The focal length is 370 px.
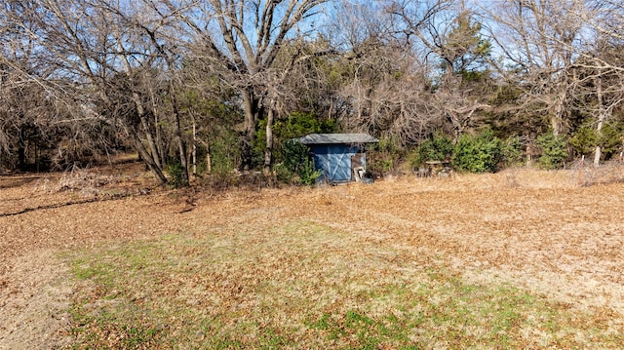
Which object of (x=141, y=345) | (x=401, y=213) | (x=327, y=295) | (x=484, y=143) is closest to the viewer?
(x=141, y=345)

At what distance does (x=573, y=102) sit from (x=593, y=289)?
18335 mm

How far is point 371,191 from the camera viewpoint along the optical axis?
1223 cm

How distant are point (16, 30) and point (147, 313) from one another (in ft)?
28.7

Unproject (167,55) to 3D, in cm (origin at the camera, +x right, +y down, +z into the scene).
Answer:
(-442, -366, 1114)

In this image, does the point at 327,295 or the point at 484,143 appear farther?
the point at 484,143

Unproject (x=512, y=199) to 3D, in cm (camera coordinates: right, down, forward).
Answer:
(556, 68, 1014)

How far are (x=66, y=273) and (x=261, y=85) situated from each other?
9835 millimetres

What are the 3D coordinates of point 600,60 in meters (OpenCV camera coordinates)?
(9.27, -3.67, 11.75)

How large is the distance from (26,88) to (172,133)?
747 cm

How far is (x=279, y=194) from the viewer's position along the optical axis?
39.2 feet

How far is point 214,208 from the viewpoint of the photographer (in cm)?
1009

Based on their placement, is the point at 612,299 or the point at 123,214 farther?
the point at 123,214

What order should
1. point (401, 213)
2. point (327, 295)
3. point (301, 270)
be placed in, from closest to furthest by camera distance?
point (327, 295) → point (301, 270) → point (401, 213)

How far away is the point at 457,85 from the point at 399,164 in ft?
25.5

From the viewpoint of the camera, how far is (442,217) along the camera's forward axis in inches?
329

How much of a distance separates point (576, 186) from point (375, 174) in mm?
6990

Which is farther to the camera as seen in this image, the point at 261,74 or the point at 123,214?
the point at 261,74

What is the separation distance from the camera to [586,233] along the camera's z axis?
22.0 ft

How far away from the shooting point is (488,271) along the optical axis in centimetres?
507

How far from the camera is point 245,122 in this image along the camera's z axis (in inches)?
640

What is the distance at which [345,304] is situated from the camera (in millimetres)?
4238

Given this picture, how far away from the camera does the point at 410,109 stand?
55.2 ft
